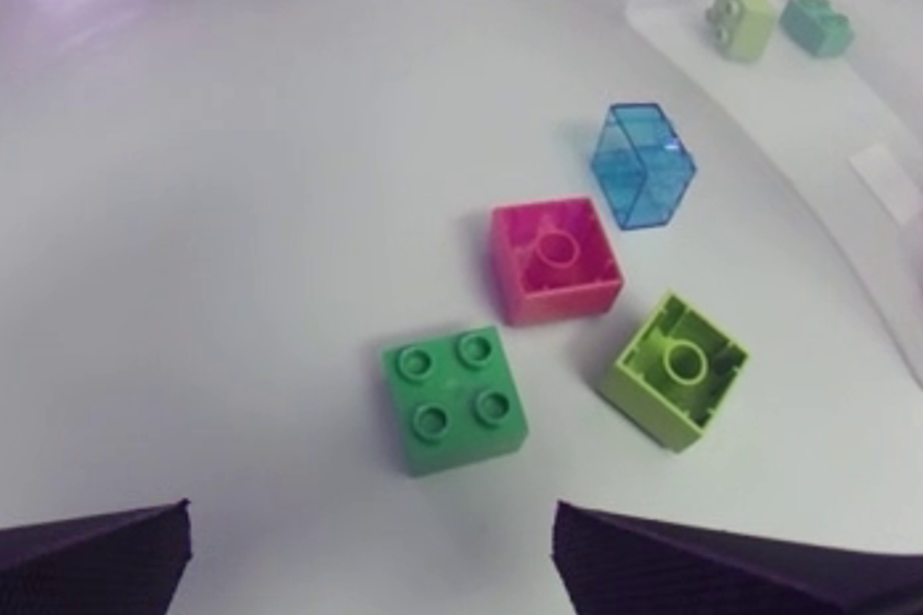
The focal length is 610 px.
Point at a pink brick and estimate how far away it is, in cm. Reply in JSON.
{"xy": [553, 258], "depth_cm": 17.5}
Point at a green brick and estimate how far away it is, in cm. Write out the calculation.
Location: (446, 372)
Opposite edges: (397, 414), (513, 385)
Span in the image = √((513 - 397)² + (414 - 385)²) = 120 px
Actual span ≈ 3.1 cm
Depth = focal length × actual span / span in the image = 610 × 3.1 / 120 = 15.8 cm
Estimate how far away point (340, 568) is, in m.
0.157
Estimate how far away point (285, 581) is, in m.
0.156
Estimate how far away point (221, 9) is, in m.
0.265
